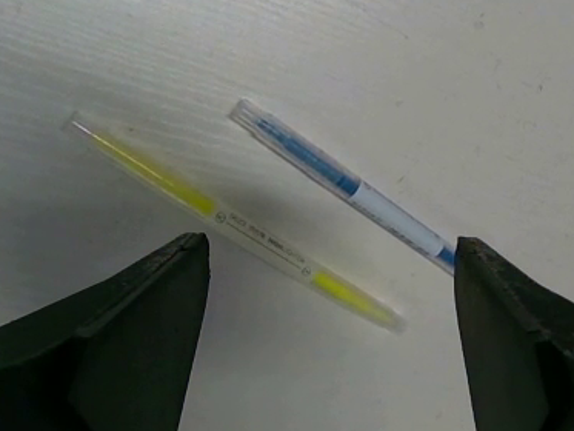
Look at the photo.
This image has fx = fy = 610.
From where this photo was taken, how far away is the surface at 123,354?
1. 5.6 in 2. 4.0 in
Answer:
2
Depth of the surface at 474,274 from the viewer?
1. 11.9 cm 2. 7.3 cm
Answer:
1
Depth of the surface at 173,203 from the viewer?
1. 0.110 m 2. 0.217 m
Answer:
2
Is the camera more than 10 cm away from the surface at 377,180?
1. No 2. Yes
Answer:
2
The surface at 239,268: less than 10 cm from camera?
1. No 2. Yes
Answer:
1
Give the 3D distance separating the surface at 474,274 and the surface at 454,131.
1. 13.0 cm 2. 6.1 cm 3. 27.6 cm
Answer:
1
